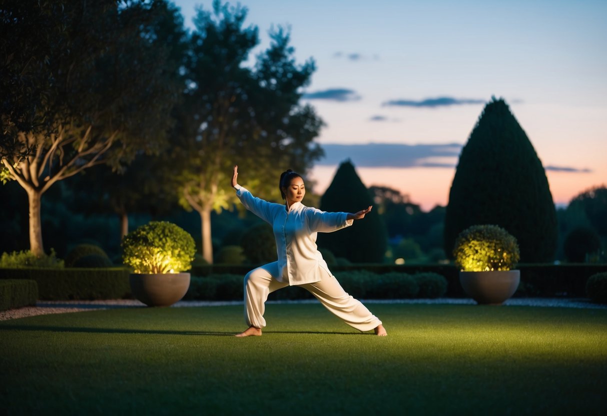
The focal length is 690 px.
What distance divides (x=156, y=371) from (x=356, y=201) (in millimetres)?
17733

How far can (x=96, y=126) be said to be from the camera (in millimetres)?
19094

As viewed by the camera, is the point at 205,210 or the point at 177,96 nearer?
the point at 177,96

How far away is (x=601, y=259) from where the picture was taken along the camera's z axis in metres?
22.4

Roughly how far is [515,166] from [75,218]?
35655mm

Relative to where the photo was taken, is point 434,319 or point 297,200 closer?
point 297,200

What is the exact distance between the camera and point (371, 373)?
6.18m

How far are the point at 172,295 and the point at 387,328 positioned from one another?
551 cm

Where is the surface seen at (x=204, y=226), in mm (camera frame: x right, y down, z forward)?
(-4376, 829, 30516)

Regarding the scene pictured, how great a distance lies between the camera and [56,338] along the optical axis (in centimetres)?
892

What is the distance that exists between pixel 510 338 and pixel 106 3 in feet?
43.6

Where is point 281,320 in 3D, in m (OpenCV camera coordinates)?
(-0.36, 1.90, 11.70)

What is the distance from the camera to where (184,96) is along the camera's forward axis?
30.8m

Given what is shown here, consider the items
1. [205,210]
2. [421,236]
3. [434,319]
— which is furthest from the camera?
[421,236]

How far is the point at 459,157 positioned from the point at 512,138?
1.59 meters

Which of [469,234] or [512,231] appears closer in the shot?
[469,234]

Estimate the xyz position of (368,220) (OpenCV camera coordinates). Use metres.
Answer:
(2.21, 0.42, 23.66)

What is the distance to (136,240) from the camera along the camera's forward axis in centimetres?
1392

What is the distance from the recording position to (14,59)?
13.2m

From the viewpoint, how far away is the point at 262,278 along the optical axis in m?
8.65

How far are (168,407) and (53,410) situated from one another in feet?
2.63

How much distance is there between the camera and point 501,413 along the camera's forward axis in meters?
4.68

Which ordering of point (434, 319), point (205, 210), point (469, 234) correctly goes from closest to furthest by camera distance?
point (434, 319), point (469, 234), point (205, 210)
